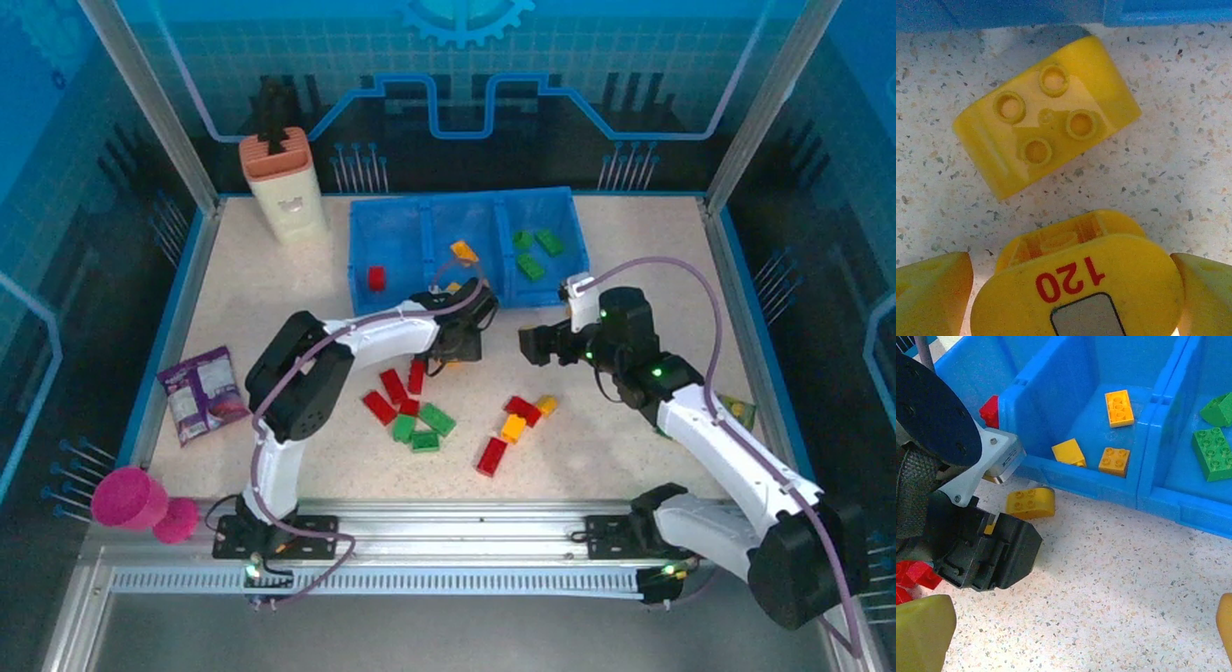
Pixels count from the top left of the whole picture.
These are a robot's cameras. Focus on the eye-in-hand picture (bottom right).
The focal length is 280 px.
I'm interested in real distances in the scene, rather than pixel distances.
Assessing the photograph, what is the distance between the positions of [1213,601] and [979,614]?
0.768 feet

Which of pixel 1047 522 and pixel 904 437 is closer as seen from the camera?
pixel 904 437

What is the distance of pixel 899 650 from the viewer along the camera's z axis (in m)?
0.070

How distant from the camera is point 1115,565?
0.931ft

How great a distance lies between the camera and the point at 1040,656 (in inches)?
10.04

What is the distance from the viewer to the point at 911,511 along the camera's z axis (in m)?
0.141

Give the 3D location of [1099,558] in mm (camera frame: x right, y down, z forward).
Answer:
(39, 58, 292)

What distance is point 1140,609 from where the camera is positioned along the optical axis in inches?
10.04

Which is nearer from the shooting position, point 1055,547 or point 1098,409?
point 1055,547

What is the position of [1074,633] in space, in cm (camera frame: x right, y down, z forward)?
(1.0, 12.4, 25.8)

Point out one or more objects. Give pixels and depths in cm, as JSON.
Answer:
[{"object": "tray wall", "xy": [1087, 479], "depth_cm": 28.2}]

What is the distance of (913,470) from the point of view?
123 mm

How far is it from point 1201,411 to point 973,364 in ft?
1.077

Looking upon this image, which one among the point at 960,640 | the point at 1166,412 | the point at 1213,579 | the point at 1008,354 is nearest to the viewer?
the point at 1166,412

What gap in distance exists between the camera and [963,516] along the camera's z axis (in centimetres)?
21.5

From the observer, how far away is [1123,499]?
0.278m

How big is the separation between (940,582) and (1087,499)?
0.646 ft

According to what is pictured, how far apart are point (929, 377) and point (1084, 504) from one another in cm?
22.7
